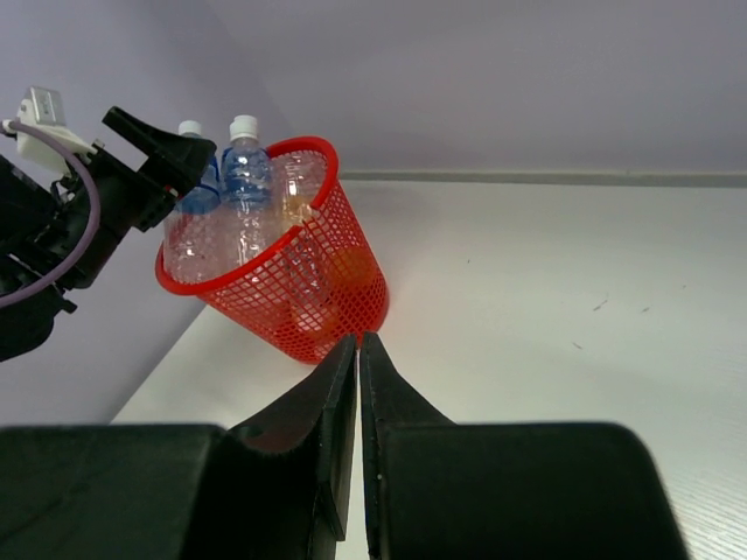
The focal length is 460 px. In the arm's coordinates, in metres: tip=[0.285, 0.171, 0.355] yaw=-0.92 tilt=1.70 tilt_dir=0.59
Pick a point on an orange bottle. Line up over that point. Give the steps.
Orange bottle: at (350, 268)
Spot straight below the gripper: below the picture
Error right in the picture ≈ -0.125 m
Error up in the picture ≈ 0.326 m
Picture right, in the arm's axes = (cos(yaw), sin(yaw)) = (cos(-0.92), sin(-0.92)) = (0.606, -0.796)
Picture up, in the arm's axes = (-sin(yaw), cos(yaw)) = (0.796, 0.606)
Move = error right × picture right + error up × picture up = -0.125 × (0.606, -0.796) + 0.326 × (0.796, 0.606) = (0.184, 0.297) m
Goal = tip + move = (0.285, 0.171) + (0.184, 0.297) = (0.469, 0.468) m
Distance to move = √(0.184² + 0.297²) = 0.349 m
Lined up before the move (within 0.02 m)? 0.349 ≥ 0.02, so no
